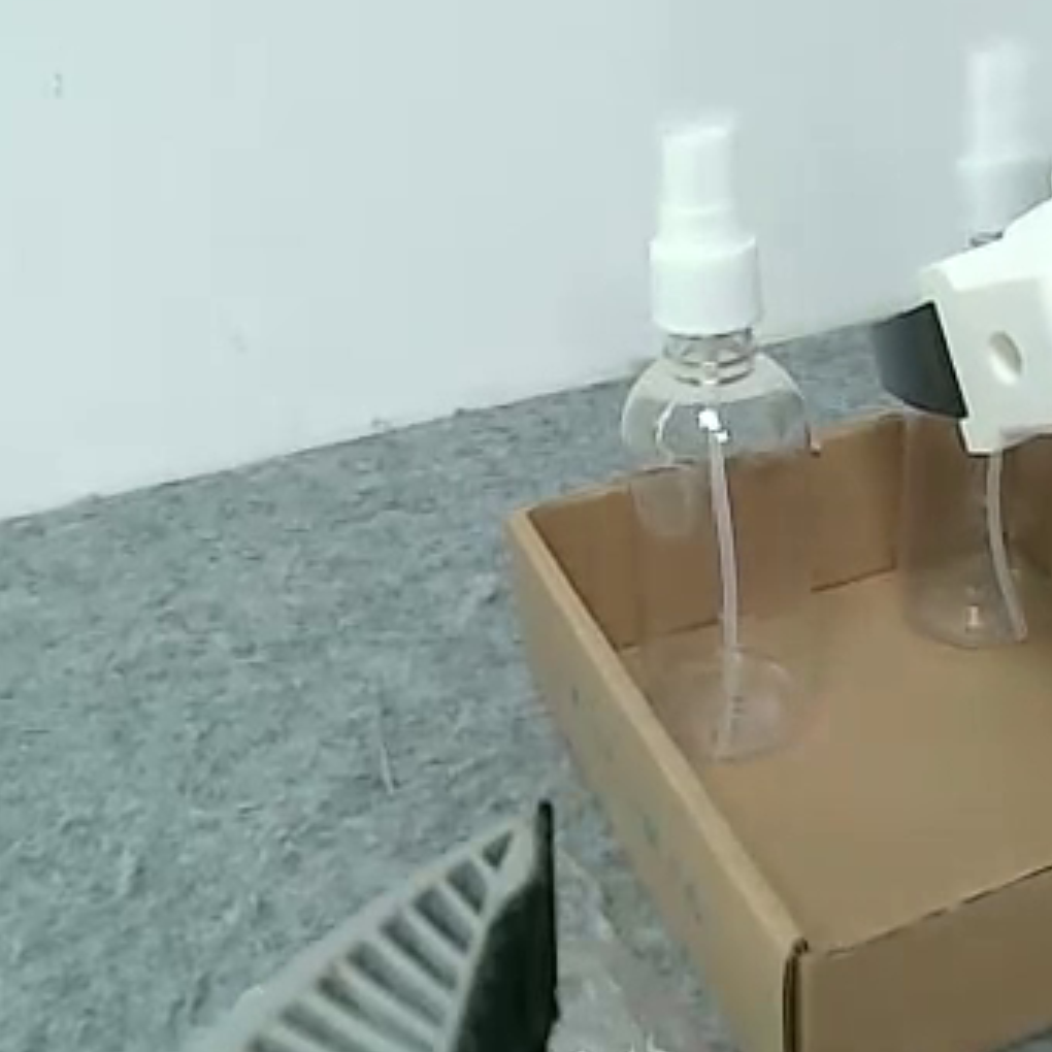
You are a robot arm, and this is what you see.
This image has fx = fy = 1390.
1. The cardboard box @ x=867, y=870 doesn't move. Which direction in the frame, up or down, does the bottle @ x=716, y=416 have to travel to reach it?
down
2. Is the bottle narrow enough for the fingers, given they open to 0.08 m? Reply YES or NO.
YES
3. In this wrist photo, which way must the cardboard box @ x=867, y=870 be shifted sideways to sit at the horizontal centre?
left
